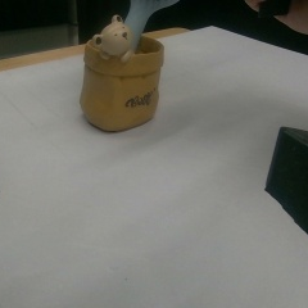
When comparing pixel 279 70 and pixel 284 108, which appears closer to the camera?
pixel 284 108

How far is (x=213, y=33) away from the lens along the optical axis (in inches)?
24.75

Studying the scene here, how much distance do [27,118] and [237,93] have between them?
27.5cm

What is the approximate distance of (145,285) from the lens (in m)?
0.164

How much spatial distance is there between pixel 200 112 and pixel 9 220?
241 mm

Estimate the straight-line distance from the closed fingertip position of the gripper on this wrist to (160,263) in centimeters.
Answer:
10.2

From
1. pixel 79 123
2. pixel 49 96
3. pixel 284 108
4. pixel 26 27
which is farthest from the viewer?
pixel 26 27

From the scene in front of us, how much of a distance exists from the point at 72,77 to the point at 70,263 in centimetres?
28.4

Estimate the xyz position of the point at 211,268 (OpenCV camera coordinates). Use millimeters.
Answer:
(35, 72, 180)

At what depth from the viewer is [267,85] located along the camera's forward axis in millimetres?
430

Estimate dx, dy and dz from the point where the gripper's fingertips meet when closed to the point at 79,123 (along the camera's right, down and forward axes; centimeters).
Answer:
(-7.2, -2.8, 18.3)

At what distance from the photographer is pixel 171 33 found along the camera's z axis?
60.5 centimetres

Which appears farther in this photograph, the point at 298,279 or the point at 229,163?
the point at 229,163

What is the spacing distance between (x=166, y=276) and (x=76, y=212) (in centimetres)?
7.6

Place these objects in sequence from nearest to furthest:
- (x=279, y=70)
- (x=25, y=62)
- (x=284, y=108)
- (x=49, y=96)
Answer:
(x=49, y=96) < (x=284, y=108) < (x=25, y=62) < (x=279, y=70)

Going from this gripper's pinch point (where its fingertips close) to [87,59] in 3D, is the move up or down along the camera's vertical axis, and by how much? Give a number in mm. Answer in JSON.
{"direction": "up", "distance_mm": 83}

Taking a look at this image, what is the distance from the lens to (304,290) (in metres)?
0.178

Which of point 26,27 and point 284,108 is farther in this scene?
point 26,27

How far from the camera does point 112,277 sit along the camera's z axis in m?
0.164

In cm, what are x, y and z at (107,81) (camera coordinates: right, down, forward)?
(-4.3, -6.7, 25.2)

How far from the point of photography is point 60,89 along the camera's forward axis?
34.8 centimetres

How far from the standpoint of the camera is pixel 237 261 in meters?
0.187

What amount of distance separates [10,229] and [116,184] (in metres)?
0.086

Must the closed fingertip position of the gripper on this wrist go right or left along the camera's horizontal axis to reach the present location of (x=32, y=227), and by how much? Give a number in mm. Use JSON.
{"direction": "left", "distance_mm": 74}

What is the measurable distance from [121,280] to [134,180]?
88mm

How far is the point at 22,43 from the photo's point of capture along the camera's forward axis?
1.580 m

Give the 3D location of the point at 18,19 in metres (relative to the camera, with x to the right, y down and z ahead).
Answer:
(-0.784, -0.780, 1.525)
